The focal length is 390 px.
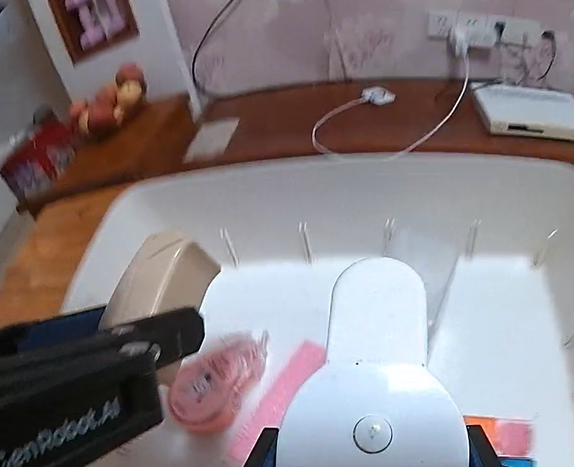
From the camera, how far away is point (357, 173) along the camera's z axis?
0.754ft

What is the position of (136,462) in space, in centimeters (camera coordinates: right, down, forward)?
(-10.6, 13.7, 20.7)

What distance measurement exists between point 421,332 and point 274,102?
1.142 m

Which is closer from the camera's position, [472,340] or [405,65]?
[472,340]

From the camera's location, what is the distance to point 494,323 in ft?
0.713

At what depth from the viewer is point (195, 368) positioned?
22.5 centimetres

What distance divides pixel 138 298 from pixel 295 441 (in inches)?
3.52

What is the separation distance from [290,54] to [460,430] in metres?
1.220

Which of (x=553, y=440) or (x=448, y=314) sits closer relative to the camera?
(x=553, y=440)

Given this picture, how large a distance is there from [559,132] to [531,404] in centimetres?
87.9

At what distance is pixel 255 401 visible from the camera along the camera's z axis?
0.220m

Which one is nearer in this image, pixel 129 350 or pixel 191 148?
pixel 129 350

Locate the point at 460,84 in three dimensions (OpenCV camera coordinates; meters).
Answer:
(0.487, -0.484, 1.047)

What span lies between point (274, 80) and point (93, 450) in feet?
4.161

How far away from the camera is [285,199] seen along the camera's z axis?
0.252 metres

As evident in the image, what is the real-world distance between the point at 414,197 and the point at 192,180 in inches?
5.56

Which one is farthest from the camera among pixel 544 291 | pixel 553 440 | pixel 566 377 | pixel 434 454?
pixel 544 291

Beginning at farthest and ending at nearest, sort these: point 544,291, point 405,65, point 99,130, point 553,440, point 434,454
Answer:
point 405,65 > point 99,130 > point 544,291 > point 553,440 > point 434,454

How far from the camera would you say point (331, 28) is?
1046 millimetres

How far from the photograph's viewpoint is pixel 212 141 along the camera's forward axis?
1060mm

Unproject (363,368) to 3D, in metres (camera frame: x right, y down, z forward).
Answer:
(0.020, 0.035, 0.095)

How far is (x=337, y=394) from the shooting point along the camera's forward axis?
0.306 ft

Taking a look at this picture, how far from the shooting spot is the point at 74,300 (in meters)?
0.204
